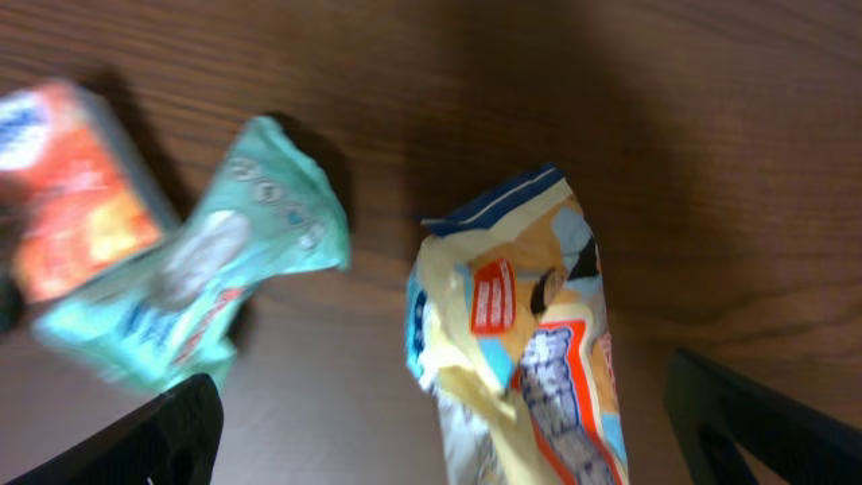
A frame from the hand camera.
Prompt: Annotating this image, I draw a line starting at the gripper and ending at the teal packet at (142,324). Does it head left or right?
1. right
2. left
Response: 2. left

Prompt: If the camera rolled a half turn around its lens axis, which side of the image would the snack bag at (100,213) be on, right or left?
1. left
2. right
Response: 2. right

